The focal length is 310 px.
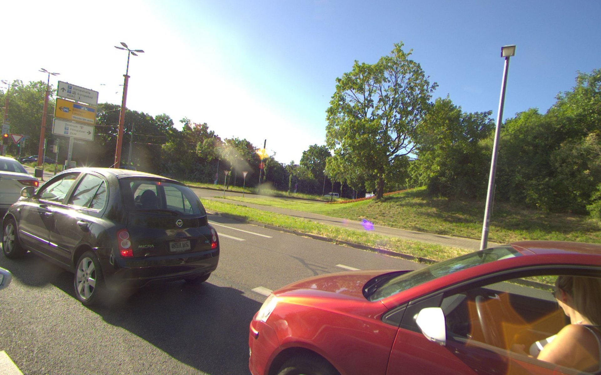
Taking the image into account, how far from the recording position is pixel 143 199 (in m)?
4.65

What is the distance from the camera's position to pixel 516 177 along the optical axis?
60.1 ft

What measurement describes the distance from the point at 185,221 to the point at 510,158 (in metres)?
21.2

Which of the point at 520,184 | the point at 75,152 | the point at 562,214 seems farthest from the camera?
the point at 75,152

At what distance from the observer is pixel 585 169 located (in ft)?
55.2

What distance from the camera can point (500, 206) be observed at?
18134mm

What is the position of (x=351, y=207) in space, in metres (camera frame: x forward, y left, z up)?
(25.23, -4.02, -0.87)

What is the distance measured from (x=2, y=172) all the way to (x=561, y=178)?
2332cm

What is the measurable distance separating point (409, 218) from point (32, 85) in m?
86.5

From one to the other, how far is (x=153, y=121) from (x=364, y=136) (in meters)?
66.0

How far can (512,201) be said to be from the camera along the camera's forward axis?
722 inches

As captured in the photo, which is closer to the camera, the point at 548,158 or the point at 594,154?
the point at 594,154

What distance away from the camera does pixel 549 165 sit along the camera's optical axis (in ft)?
58.4

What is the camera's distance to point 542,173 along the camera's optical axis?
1762 centimetres

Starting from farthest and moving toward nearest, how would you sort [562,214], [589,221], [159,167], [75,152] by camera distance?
[159,167]
[75,152]
[562,214]
[589,221]

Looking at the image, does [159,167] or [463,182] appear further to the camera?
[159,167]

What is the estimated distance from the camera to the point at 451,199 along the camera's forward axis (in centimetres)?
2054

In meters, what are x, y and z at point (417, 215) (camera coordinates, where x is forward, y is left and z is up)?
(19.20, -7.15, -1.17)

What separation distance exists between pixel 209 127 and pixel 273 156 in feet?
80.6

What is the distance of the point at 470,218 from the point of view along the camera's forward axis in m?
17.4

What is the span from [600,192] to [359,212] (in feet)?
42.1

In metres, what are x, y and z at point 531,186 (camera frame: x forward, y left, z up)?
(17.37, -12.94, 0.50)

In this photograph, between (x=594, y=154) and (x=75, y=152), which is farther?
(x=75, y=152)
